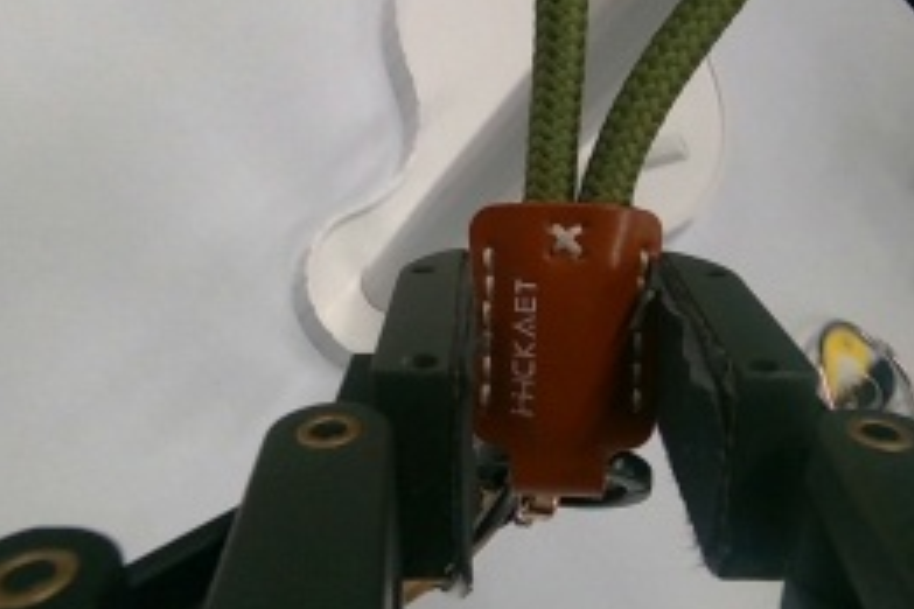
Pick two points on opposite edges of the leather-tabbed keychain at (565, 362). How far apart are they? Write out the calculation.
Physical size ≈ 3.6 cm
Edges: (565, 204), (565, 495)
Size in pixels = 495 - 204 = 291 px
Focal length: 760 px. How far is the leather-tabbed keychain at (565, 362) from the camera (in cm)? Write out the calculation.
Distance = focal length × physical size / size in pixels = 760 × 3.6 / 291 = 9.4 cm
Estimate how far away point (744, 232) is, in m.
0.370
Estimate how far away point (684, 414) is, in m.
0.088
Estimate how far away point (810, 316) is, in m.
0.376
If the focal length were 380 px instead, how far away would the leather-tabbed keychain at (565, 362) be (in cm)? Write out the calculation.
Distance = focal length × physical size / size in pixels = 380 × 3.6 / 291 = 4.7 cm
